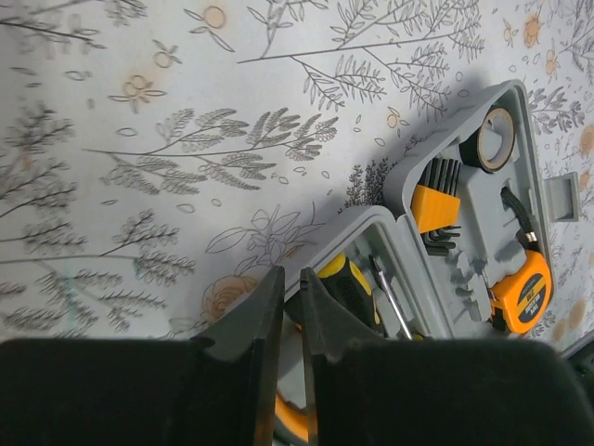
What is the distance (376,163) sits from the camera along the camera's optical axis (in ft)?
0.657

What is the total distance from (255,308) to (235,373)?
0.174 feet

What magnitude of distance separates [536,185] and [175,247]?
24.1 cm

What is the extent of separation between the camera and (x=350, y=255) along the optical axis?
195mm

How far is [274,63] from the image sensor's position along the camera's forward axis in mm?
158

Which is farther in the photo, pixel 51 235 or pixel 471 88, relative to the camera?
pixel 471 88

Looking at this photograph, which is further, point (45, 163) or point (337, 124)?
point (337, 124)

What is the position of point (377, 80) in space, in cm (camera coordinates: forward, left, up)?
(18.9, -4.1, 7.7)

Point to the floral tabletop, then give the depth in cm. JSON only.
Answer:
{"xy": [139, 186], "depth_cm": 14.0}

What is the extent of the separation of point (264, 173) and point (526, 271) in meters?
0.218

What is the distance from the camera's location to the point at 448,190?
0.218m

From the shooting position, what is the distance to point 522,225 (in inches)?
10.27

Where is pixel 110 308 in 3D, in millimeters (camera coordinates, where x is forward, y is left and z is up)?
(143, 75, -32)

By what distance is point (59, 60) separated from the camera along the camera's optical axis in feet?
0.389

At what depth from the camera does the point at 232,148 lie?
0.511 feet

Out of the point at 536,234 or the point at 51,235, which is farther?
the point at 536,234

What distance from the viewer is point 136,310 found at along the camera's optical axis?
14.9cm

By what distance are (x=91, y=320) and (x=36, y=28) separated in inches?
4.07
